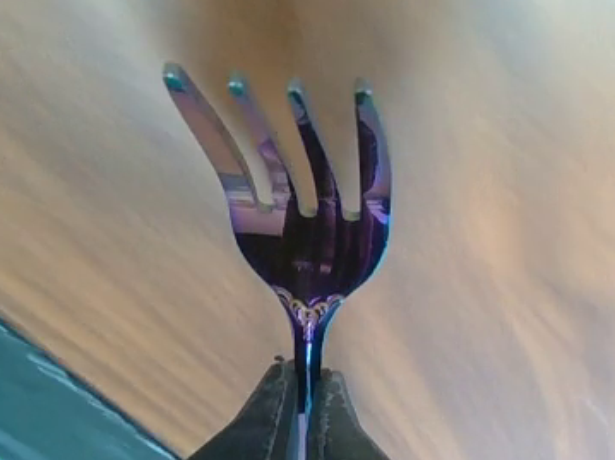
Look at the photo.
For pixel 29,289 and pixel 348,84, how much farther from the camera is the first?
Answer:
Around 46 mm
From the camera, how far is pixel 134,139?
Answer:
Around 150 mm
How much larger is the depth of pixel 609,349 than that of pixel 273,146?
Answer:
Around 71 mm
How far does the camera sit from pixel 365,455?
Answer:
Around 93 mm
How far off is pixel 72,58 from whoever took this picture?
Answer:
Around 137 mm
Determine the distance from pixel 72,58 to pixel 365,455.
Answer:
Around 96 mm
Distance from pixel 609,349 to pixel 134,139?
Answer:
Around 156 mm
